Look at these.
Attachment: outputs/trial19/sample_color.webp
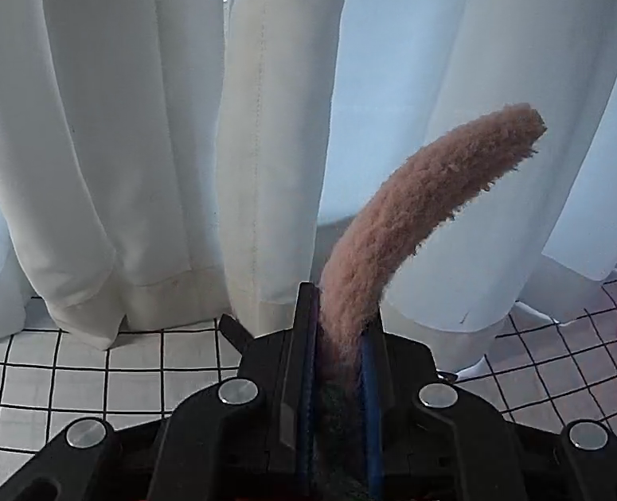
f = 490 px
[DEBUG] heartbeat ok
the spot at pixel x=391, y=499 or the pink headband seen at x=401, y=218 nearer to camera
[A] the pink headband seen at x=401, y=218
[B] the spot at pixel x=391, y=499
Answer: B
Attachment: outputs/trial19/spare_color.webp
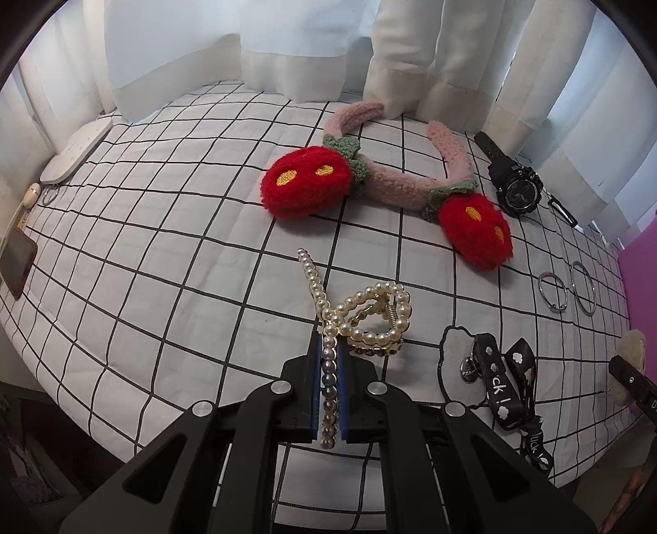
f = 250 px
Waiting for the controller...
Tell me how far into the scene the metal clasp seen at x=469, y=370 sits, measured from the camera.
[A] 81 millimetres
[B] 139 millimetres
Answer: B
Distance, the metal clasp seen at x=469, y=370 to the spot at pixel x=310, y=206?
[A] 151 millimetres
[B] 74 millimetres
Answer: A
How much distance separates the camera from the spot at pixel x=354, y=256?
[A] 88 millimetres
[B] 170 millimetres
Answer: B
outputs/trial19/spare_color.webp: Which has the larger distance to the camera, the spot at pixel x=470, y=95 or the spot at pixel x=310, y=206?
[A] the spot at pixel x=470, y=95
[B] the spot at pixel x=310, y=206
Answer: A
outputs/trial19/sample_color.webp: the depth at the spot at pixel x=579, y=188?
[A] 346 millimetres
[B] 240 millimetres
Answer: A
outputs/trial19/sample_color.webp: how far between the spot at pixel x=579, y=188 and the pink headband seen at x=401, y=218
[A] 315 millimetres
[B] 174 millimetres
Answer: A
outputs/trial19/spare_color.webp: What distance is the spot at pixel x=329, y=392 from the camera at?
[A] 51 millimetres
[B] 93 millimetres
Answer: B
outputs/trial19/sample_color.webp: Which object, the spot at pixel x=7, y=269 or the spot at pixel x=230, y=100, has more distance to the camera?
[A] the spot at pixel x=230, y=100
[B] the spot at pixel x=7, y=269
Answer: B
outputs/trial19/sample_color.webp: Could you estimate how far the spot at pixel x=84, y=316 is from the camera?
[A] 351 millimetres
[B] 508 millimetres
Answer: A
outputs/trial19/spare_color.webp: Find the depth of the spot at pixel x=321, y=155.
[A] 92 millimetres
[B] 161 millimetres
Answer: B
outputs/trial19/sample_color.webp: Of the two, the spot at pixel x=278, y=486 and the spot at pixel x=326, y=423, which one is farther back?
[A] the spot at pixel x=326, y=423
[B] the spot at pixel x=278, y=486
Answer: A
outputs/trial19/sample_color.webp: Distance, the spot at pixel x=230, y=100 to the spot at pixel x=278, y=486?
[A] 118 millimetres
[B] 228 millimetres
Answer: B
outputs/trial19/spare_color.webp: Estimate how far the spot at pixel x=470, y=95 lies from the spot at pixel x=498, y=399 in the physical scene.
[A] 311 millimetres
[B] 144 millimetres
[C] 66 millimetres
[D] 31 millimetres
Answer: A
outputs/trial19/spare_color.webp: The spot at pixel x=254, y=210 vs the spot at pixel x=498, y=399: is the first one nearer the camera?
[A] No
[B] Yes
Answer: A
